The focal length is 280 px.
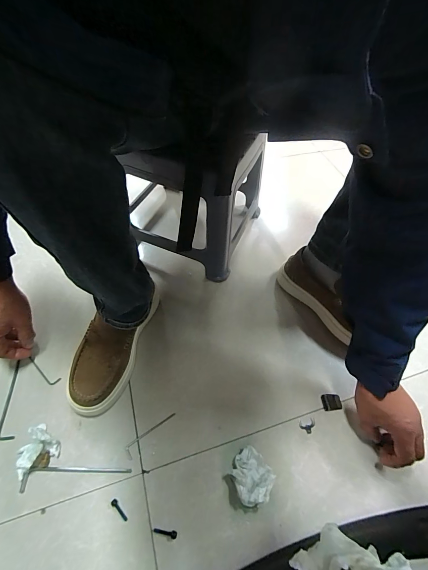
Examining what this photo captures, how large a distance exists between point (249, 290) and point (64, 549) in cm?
53.5

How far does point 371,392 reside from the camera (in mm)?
438

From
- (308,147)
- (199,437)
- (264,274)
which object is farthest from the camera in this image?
(308,147)

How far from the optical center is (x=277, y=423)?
1.648 ft

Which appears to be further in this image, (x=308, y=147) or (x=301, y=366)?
(x=308, y=147)

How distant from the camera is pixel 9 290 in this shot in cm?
46.4

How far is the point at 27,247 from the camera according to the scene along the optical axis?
65.4 cm

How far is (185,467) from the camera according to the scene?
458 millimetres

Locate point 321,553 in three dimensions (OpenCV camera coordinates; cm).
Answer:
(7.1, 17.6, 18.6)

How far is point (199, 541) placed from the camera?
404 mm

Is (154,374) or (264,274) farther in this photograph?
(264,274)

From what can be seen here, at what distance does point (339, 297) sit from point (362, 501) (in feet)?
1.106

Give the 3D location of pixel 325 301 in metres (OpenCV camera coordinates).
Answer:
(0.230, 0.034, 0.582)

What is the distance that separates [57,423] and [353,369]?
503 millimetres

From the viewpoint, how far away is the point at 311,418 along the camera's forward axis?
507 millimetres

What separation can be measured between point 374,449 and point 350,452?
0.039m

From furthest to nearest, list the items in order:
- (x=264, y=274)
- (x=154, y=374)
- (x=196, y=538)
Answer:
(x=264, y=274), (x=154, y=374), (x=196, y=538)

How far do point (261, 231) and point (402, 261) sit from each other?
48.8 centimetres

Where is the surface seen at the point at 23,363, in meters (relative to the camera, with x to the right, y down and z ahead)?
(-0.360, 0.149, 0.535)

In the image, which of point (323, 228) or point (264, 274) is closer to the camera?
point (323, 228)

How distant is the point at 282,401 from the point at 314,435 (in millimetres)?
73

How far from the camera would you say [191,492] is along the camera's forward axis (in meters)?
0.440

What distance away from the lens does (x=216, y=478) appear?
0.453m
